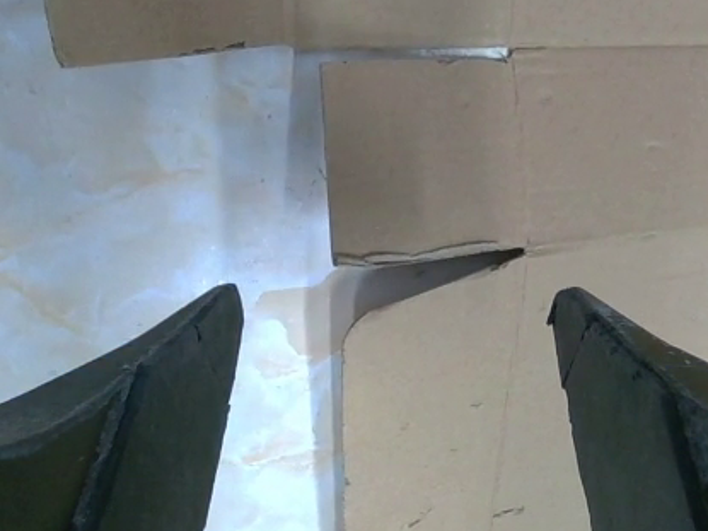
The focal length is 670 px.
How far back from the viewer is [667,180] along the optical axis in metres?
0.21

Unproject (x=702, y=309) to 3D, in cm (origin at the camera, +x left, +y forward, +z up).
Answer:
(-13.0, 24.0, -1.7)

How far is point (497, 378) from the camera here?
23.1 cm

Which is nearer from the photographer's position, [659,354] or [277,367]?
[659,354]

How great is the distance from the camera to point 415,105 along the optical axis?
183mm

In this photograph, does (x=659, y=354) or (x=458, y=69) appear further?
(x=458, y=69)

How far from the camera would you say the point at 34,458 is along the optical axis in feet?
0.23

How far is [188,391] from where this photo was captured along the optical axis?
11.7cm

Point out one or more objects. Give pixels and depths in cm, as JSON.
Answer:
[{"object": "box", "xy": [666, 65], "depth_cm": 19.6}]

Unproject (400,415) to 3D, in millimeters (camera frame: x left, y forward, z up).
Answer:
(-16, 227, -50)

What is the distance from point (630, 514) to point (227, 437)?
140 millimetres

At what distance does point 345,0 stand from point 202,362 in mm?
99

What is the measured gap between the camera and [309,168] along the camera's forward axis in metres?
0.18

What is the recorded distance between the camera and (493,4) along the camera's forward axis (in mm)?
177

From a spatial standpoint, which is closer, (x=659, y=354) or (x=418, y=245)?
(x=659, y=354)

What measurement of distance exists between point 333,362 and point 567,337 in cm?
9.0

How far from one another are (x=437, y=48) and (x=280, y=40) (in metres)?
0.04

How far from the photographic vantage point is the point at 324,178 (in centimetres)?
18.7
